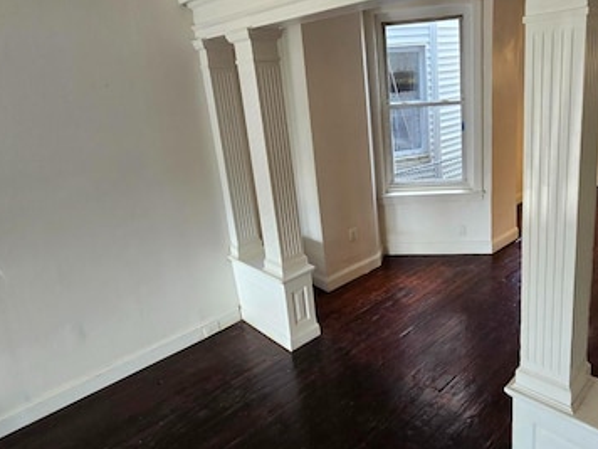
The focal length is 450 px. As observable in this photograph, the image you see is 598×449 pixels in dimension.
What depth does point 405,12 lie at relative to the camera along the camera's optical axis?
3.42m

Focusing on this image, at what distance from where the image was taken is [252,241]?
127 inches

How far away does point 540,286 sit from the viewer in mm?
1438

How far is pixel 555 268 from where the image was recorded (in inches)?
54.2

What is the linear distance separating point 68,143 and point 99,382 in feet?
4.61

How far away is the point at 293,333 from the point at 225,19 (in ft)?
6.33

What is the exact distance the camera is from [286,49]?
10.4ft

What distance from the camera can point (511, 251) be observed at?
390 centimetres

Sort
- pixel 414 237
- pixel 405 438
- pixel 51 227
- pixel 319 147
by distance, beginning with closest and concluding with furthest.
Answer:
pixel 405 438 → pixel 51 227 → pixel 319 147 → pixel 414 237

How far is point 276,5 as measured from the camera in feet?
6.83

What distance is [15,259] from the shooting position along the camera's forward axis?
2.51 m

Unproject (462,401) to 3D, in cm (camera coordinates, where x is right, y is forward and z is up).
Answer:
(87, 233, -91)

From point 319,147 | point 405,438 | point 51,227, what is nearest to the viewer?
point 405,438

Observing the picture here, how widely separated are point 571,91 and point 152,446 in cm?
244

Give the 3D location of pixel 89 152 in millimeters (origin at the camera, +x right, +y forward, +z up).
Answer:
(-1121, 2586, 412)

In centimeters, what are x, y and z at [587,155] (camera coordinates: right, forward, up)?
(89, 125, 21)

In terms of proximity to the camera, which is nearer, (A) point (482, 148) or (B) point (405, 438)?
(B) point (405, 438)

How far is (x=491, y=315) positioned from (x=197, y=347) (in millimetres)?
2004

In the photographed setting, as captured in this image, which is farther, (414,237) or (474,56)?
(414,237)

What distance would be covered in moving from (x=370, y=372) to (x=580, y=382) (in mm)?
1291

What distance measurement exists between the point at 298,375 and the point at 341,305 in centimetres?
81

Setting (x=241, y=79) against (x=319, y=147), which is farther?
(x=319, y=147)

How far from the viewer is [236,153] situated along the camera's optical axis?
118 inches
